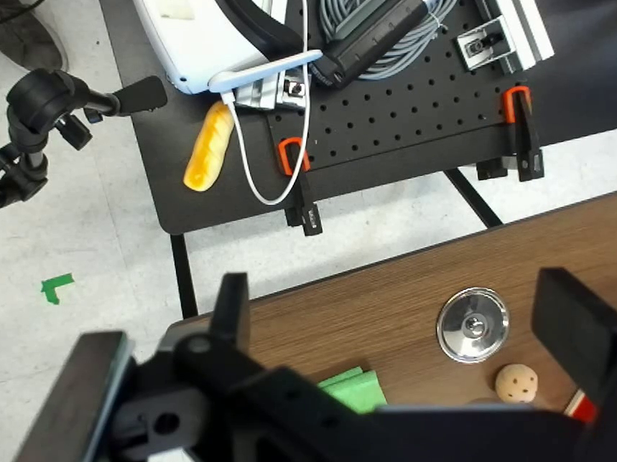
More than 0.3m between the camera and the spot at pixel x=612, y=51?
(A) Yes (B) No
(A) Yes
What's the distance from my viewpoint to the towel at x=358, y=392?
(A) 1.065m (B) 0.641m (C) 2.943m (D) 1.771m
(B) 0.641m
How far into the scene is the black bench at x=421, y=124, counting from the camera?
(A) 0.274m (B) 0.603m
(B) 0.603m
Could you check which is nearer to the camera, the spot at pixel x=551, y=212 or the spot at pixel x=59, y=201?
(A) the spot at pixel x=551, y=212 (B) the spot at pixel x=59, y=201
(A) the spot at pixel x=551, y=212
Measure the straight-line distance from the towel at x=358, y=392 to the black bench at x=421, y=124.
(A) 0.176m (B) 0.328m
(B) 0.328m
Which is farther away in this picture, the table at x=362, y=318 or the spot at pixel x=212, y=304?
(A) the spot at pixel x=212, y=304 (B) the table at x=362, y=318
(A) the spot at pixel x=212, y=304
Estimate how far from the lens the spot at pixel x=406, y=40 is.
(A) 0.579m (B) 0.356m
(A) 0.579m
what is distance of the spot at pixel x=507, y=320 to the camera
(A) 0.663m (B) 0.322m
(A) 0.663m
